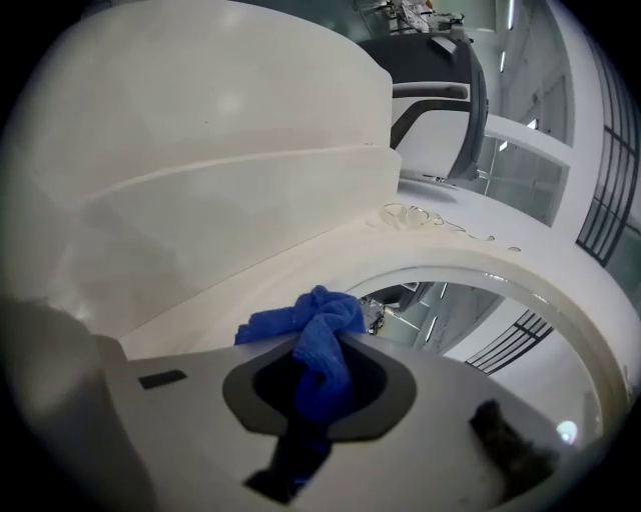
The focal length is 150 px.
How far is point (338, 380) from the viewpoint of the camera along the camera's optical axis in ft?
0.238

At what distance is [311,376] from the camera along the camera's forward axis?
78 millimetres

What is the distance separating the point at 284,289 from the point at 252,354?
8.2 cm

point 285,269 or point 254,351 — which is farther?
point 285,269

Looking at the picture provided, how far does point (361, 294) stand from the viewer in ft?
0.604

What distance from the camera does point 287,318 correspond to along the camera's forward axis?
100mm

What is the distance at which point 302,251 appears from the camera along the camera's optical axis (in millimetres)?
201

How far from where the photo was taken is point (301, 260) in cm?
18.5

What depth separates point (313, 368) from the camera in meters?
0.076

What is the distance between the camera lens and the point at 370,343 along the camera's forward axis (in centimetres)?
8.0

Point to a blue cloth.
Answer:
(314, 329)

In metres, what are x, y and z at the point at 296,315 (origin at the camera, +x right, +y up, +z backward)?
(-0.019, -0.043, -0.101)

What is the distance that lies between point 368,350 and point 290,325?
0.053m

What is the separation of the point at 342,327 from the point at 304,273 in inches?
3.24

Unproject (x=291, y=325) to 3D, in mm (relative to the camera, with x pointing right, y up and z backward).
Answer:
(-22, -49, -98)

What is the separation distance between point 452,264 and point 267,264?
10.17 inches
